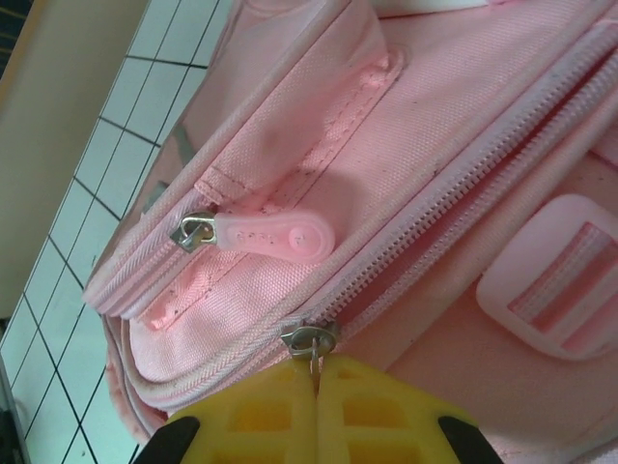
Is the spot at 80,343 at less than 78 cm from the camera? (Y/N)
Y.
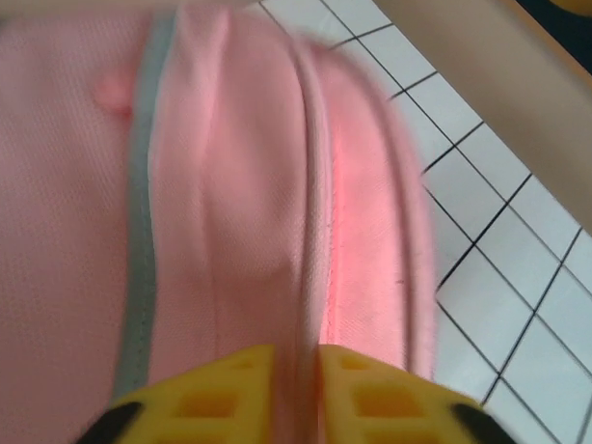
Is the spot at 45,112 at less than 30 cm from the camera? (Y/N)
Y.
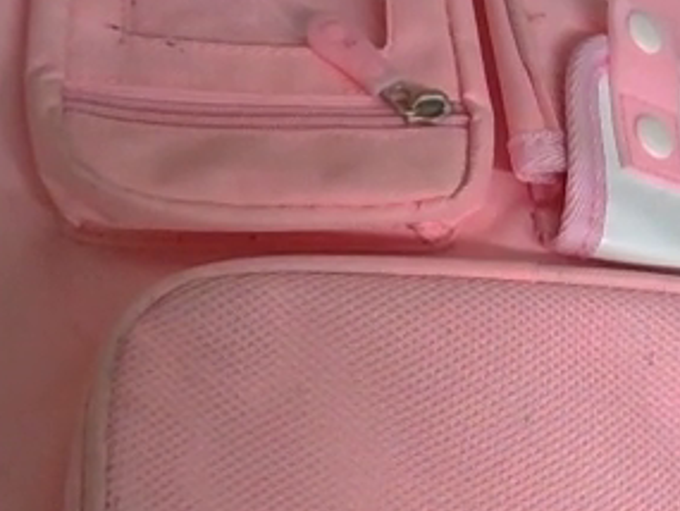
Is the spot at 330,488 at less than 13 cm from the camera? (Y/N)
N.
